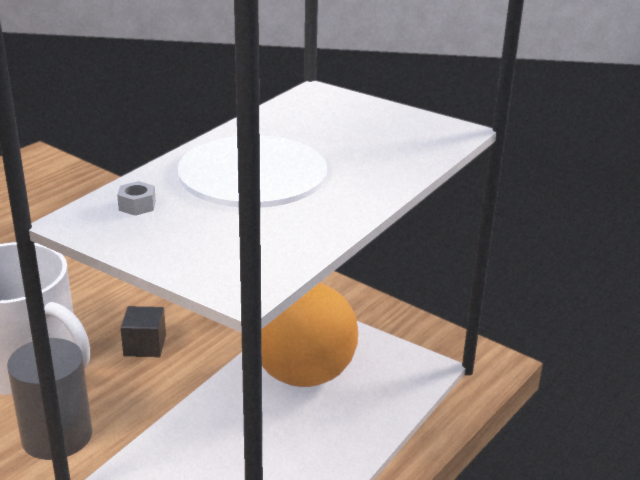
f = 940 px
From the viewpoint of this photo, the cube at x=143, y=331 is 28.6 in away.
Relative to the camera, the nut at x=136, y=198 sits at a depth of 20.2 in.
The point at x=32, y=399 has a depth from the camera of 24.2 in.
